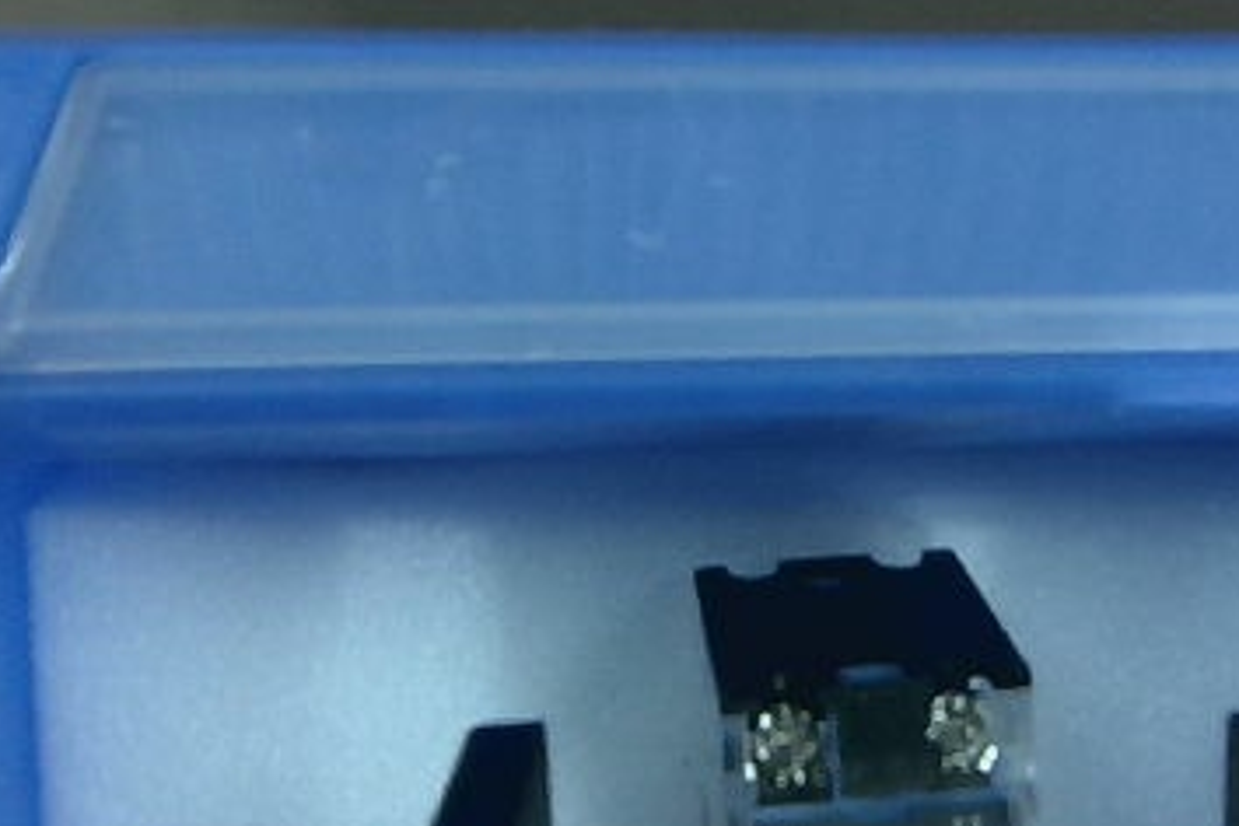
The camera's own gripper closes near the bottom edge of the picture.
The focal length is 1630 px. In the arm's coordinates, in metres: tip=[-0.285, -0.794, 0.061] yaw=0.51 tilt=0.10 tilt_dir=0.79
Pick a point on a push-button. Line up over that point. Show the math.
Push-button: pixel (862, 768)
Going straight down, the gripper lands at: (882, 792)
Gap right in the image ≈ -0.003 m
Gap up in the image ≈ 0.004 m
Image right, in the arm's axes = (cos(yaw), sin(yaw)) = (cos(0.51), sin(0.51)) = (0.873, 0.488)
Image up, in the arm's axes = (-sin(yaw), cos(yaw)) = (-0.488, 0.873)
Move = gap right · image right + gap up · image up = -0.003 · (0.873, 0.488) + 0.004 · (-0.488, 0.873) = (-0.005, 0.002) m
New position = tip + move = (-0.285, -0.794) + (-0.005, 0.002) = (-0.290, -0.792) m
Length of the move = √((-0.005)² + 0.002²) = 0.005 m
Lined up already (within 0.02 m)? 0.005 < 0.02, so yes
